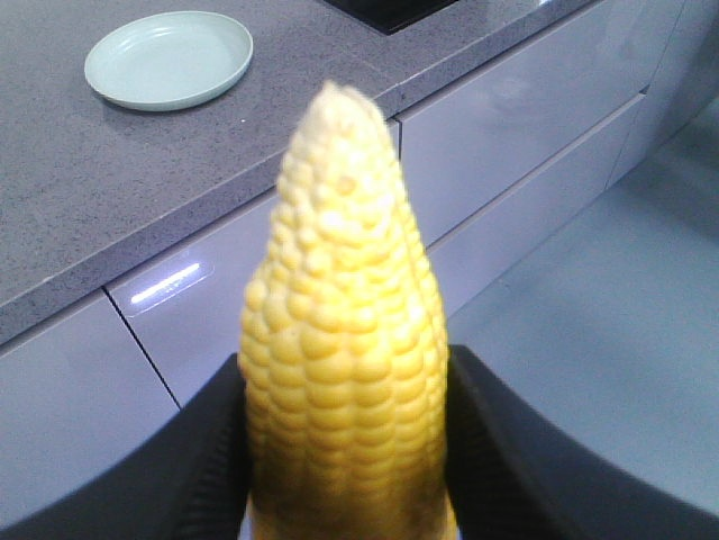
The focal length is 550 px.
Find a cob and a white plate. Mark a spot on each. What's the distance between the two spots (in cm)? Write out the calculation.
Cob: at (343, 342), depth: about 8.5 cm
White plate: at (173, 61), depth: about 69.2 cm
Offset across the image: about 32.4 cm
Depth offset = 69.2 - 8.5 = 60.7 cm
Distance = sqrt(offset across the image^2 + depth offset^2) = sqrt(32.4^2 + 60.7^2) = 68.8 cm
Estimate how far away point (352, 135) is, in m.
0.080
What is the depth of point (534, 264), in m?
1.498
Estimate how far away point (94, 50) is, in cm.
67.8
